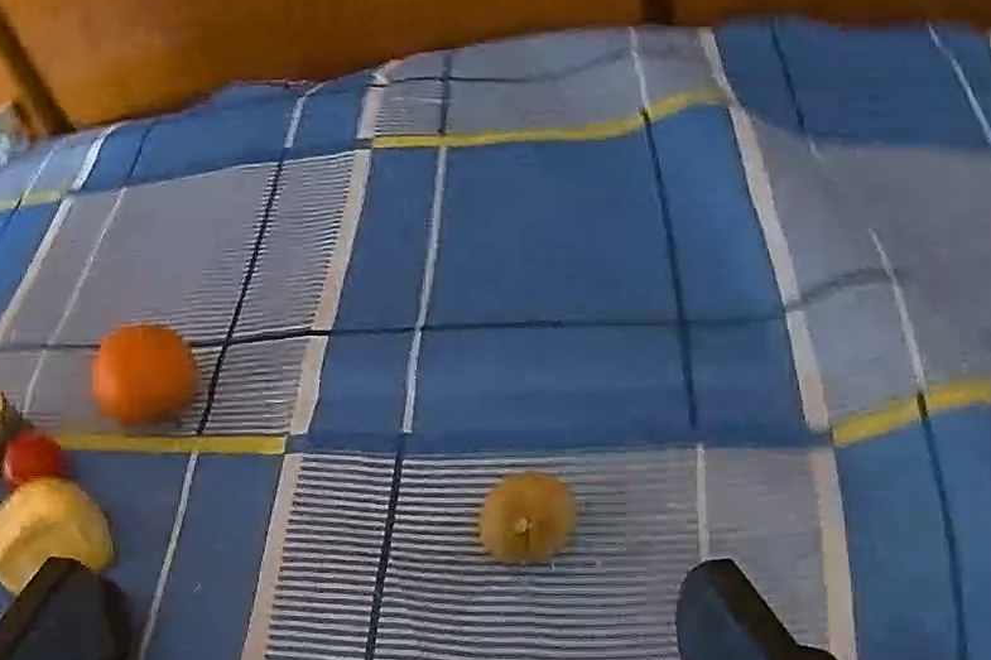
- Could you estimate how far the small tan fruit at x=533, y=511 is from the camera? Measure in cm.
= 20.3
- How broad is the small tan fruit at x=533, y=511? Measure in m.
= 0.027
